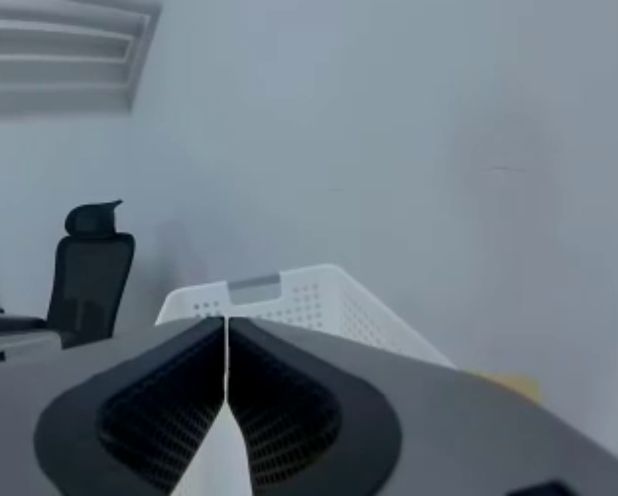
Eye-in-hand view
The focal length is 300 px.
Query: please estimate depth for pixel (166, 272)
Result: About 161.1cm.
Query: Give me the range from the camera to pixel (195, 93).
Result: About 109.7cm.
Query: In this picture, how far from the camera is pixel (174, 280)?
Result: About 158.8cm.
Query: Tell me the distance from the camera to pixel (24, 205).
Result: About 107.5cm.
Query: How far is pixel (282, 186) from me, looking through this camera?
Result: About 101.6cm.
Query: What's the camera-distance offset of pixel (215, 264) beyond pixel (233, 156)?
Result: About 25.5cm.
Query: How far from pixel (195, 93) is pixel (24, 205)?
Result: About 108.6cm.
